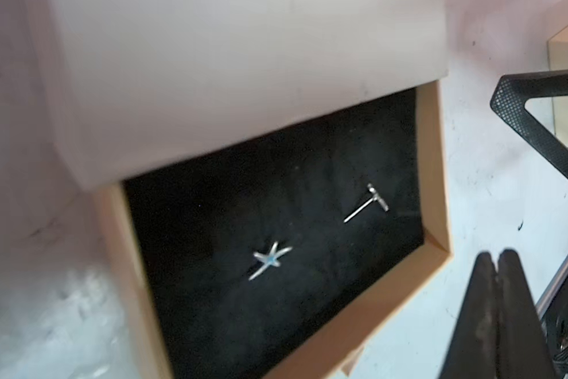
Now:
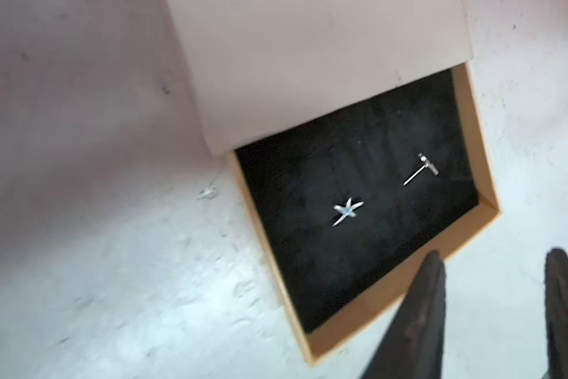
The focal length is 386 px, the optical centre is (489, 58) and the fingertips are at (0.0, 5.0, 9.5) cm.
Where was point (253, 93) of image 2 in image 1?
[166, 96]
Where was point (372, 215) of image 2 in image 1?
[300, 263]
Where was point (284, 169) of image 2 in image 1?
[189, 204]
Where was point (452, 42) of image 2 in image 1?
[429, 54]
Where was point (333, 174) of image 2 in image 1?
[257, 210]
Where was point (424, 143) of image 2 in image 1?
[374, 170]
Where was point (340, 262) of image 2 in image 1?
[250, 329]
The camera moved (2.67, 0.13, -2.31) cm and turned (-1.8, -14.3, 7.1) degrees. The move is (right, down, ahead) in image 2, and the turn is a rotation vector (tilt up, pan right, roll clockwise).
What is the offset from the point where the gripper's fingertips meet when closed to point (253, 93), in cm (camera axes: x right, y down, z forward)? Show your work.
Same point in image 1: (166, 96)
Lens distortion: small
Corrected for the turn = (166, 96) rotated by (1.8, 14.3, -7.1) degrees = (310, 107)
Disparity in x = 310 - 253 = 57 px
Pixels from centre = 310 - 489 = -179 px
Depth = (focal length · move right - pixels from centre · move ahead) / disparity = (386 · 2.67 - (-179) · (-2.31)) / 57 = (1030.62 - 413.49) / 57 = 617.13 / 57 = 10.8 cm
Right of the camera = (x - centre x) · depth / focal length = (253 - 489) · 10.8 / 386 = -6.6 cm
Down from the camera = (y - centre y) · depth / focal length = (93 - 58) · 10.8 / 386 = 1.0 cm
Offset = (right, down, depth) - fingertips = (-6.6, 1.0, 10.8) - (0.0, 5.0, 9.5) = (-6.6, -4.0, 1.3) cm
Between the fingers? no
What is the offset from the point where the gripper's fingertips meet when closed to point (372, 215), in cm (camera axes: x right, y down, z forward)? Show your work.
Same point in image 1: (300, 263)
Lens distortion: small
Corrected for the turn = (300, 263) rotated by (1.8, 14.3, -7.1) degrees = (433, 247)
Disparity in x = 433 - 372 = 61 px
Pixels from centre = 433 - 489 = -56 px
Depth = (focal length · move right - pixels from centre · move ahead) / disparity = (386 · 2.67 - (-56) · (-2.31)) / 61 = (1030.62 - 129.36) / 61 = 901.26 / 61 = 14.8 cm
Right of the camera ≈ -4.5 cm
Down from the camera ≈ 5.7 cm
Offset = (right, down, depth) - fingertips = (-4.5, 5.7, 14.8) - (0.0, 5.0, 9.5) = (-4.5, 0.7, 5.3) cm
Between the fingers? no
